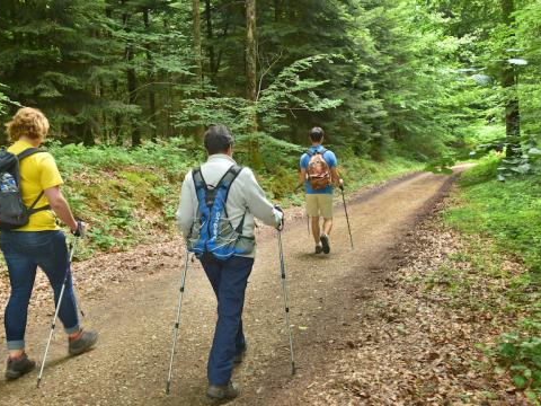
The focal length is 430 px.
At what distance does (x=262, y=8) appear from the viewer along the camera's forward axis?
20.2 metres

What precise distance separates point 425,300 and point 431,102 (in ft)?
93.3

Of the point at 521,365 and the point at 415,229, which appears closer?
the point at 521,365

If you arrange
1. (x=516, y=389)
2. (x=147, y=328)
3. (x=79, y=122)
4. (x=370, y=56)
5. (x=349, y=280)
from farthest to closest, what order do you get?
(x=370, y=56) > (x=79, y=122) > (x=349, y=280) > (x=147, y=328) > (x=516, y=389)

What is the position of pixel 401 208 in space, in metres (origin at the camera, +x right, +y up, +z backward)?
(4.16, -0.16, -14.05)

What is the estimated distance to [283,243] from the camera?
9.96 meters

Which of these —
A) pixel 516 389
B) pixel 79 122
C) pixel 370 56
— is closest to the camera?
pixel 516 389

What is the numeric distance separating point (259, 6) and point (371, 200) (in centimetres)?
1071

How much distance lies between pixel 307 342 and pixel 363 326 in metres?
0.78

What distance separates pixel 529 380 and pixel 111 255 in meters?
7.49

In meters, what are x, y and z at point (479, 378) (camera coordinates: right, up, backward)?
(1.85, -1.56, -3.97)

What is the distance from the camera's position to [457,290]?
6245mm

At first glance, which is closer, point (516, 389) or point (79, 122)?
point (516, 389)

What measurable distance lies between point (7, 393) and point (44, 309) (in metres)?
2.29

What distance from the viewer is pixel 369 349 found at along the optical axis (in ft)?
15.4

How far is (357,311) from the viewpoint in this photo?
19.1 feet

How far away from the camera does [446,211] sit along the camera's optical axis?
488 inches

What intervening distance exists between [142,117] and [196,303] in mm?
16817

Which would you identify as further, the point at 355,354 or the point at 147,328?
the point at 147,328

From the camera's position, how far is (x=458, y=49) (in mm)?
22742

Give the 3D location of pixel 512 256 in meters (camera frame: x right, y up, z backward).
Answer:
(4.10, -0.91, -7.65)

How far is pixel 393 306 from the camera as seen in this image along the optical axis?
5866 mm

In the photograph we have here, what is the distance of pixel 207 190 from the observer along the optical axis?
3951mm
